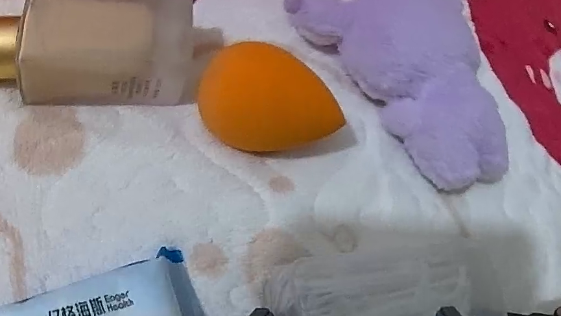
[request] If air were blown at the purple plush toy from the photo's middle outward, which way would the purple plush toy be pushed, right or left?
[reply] Right
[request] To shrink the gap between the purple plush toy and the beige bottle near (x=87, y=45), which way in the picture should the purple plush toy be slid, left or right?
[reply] Left
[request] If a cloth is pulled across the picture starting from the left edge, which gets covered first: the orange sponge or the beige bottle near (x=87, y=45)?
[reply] The beige bottle
